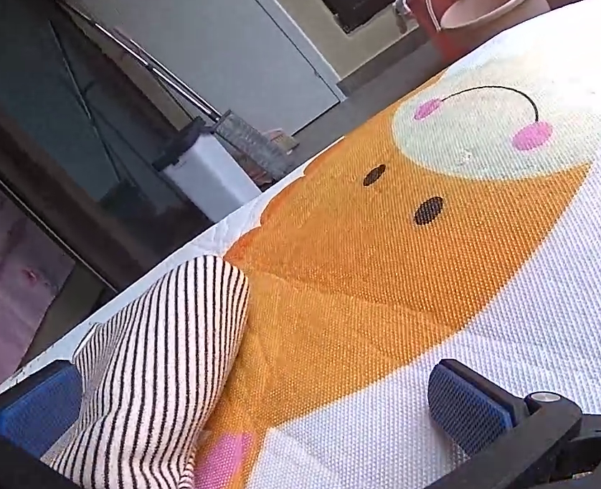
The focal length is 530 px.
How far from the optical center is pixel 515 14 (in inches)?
41.30

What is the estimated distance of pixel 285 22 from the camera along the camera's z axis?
6.596 feet

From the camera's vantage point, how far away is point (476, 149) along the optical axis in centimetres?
22.0

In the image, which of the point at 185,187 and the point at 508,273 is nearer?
the point at 508,273

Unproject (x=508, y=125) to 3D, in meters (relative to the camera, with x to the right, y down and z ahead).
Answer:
(0.091, -0.051, 0.216)

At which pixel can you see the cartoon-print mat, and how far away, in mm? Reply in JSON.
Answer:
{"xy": [571, 268], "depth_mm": 142}

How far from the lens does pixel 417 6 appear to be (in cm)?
134.1

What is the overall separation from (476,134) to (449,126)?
0.084ft

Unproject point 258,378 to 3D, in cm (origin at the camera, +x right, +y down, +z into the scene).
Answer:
(-1.7, 5.6, 22.1)

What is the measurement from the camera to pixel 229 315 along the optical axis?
0.238 m

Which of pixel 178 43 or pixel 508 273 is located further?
pixel 178 43

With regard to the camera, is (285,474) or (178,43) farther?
(178,43)

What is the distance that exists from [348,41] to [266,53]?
13.26 inches

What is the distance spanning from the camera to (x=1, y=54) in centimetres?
178.7

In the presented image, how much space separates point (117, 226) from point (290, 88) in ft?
3.166

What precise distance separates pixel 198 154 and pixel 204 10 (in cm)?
69.1

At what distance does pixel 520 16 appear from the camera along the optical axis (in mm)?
1049

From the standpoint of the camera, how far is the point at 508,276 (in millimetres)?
159
